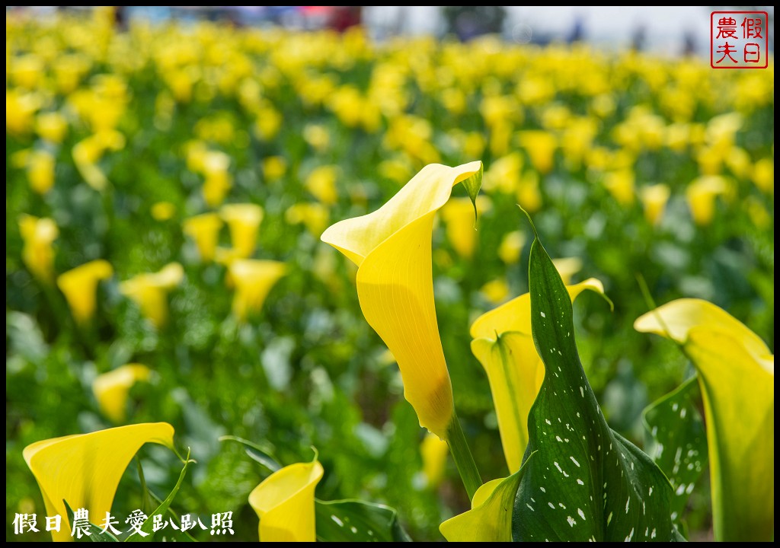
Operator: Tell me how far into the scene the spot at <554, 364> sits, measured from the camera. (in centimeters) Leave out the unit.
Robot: 49.5
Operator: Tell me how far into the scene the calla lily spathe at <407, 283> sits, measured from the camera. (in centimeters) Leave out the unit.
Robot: 49.0
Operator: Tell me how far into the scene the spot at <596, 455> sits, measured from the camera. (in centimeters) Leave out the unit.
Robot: 51.4
